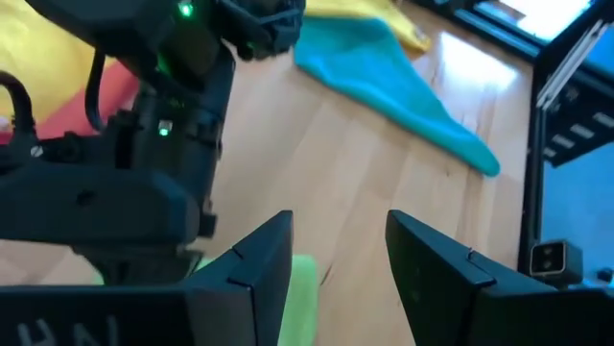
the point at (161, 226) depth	0.114 metres.
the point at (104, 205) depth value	0.114 metres.
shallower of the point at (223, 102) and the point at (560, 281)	The point at (223, 102).
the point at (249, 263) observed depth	0.069 metres.
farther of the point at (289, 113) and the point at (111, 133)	The point at (289, 113).
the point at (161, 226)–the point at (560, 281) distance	0.435 metres.
